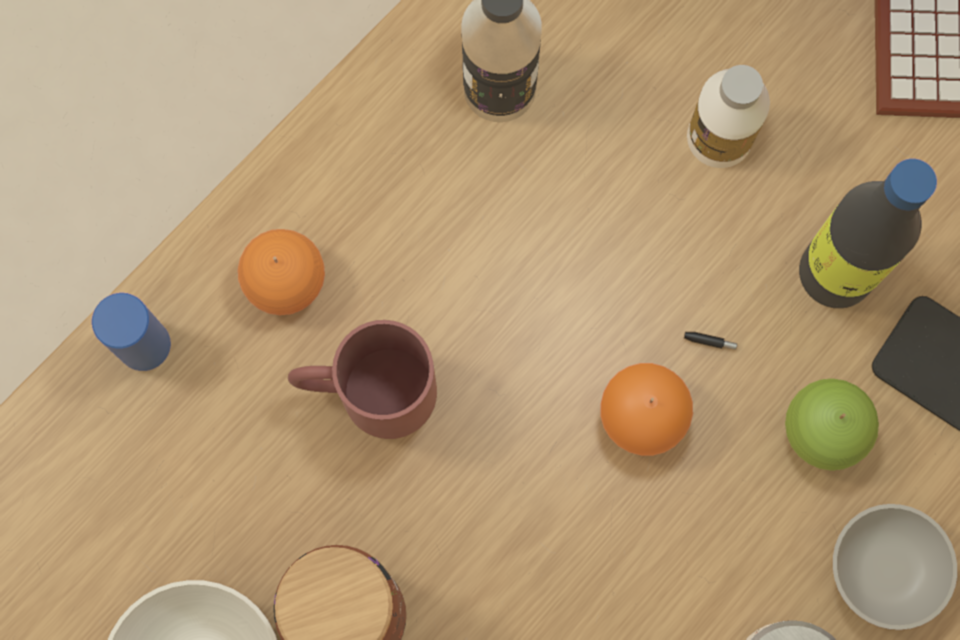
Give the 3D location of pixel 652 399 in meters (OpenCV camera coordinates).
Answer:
(0.125, 0.058, 1.167)

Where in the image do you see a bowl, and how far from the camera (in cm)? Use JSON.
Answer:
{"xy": [895, 566], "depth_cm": 121.0}

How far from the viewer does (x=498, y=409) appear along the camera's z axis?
1.241 meters

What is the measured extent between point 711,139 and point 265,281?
356 mm

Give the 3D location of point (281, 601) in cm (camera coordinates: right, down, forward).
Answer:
(-13.1, 18.5, 105.9)

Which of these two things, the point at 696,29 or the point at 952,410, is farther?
the point at 696,29

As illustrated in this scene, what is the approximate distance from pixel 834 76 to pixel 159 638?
68.9cm

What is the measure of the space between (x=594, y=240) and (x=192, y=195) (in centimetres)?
88.1

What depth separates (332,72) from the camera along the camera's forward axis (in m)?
1.304

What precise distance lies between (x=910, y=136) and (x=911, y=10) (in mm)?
103

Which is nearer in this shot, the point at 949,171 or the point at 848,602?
the point at 848,602

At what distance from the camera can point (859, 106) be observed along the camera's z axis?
1.297 meters

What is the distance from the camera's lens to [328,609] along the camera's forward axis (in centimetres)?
105.8

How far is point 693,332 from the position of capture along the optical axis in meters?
1.247

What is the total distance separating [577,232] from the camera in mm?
1273

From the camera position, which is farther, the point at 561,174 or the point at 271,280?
the point at 561,174

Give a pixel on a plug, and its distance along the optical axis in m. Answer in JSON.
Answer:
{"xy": [709, 340], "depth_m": 1.244}

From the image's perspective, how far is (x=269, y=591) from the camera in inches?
47.64

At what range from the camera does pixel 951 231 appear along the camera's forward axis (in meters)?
1.273
